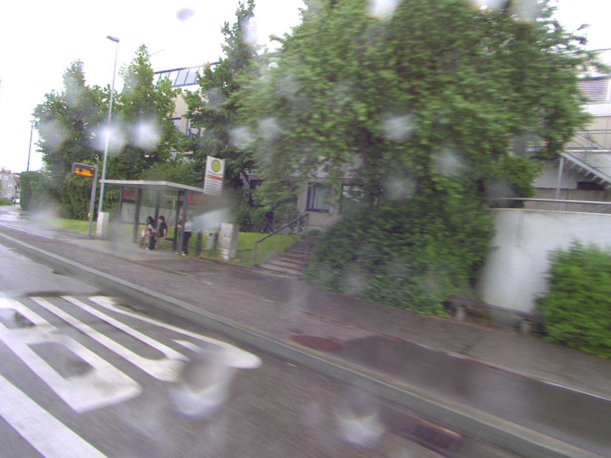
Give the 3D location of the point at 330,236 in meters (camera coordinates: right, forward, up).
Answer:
(0.71, 10.73, -0.22)

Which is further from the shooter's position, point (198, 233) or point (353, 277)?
point (198, 233)

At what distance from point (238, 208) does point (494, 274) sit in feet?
51.8

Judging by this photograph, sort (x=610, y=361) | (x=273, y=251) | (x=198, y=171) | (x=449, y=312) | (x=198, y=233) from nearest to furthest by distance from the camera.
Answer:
(x=610, y=361) → (x=449, y=312) → (x=273, y=251) → (x=198, y=233) → (x=198, y=171)

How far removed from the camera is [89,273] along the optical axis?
828 cm

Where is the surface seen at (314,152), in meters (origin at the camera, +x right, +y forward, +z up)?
(0.19, 8.24, 1.59)

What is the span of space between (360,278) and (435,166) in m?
3.25

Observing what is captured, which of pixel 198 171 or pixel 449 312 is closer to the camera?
pixel 449 312

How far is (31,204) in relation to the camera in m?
36.8

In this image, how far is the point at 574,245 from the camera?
837 cm

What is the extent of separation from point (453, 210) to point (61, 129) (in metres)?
30.4

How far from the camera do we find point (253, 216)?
20.9m

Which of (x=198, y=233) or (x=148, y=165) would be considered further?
(x=148, y=165)

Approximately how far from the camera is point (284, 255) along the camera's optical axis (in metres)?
12.6

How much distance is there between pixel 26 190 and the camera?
1507 inches

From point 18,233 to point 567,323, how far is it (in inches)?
686

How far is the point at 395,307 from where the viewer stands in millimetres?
8905

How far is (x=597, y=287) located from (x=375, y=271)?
4491 mm

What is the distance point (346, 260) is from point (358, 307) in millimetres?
1835

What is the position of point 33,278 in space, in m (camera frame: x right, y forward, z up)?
(-5.19, 7.18, -0.91)

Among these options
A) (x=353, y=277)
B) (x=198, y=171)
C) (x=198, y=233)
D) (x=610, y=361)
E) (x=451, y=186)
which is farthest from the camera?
(x=198, y=171)

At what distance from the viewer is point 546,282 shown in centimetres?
863

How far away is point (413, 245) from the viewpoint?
9.01 m
